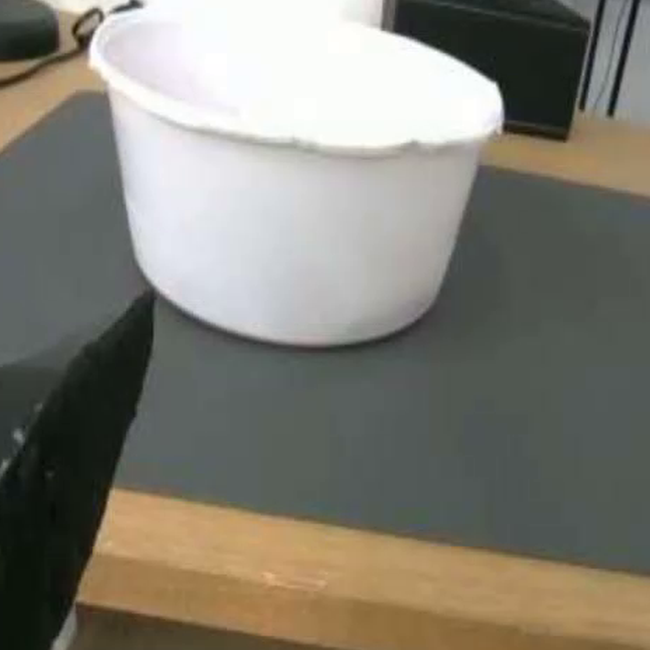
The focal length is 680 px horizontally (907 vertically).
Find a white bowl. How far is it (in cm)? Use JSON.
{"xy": [301, 195], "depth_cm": 31.9}
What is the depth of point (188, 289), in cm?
35.6
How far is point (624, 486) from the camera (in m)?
0.320
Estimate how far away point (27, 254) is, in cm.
39.2
